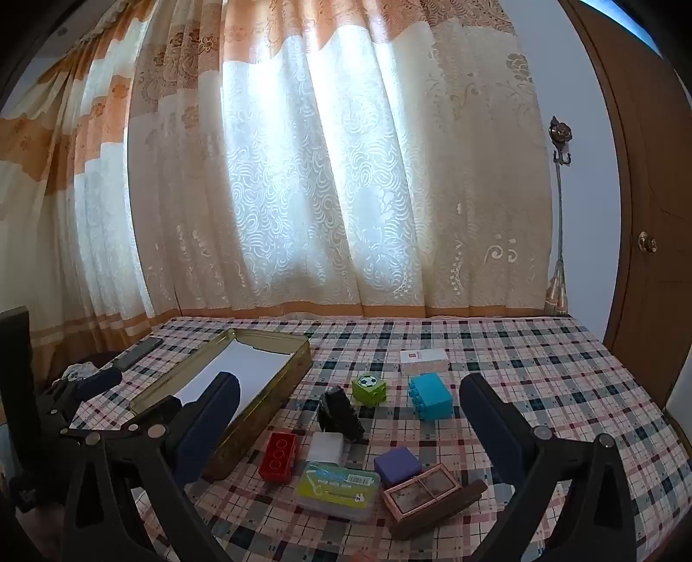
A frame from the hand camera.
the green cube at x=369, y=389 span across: 0.050 meters.
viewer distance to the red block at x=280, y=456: 0.255 meters.
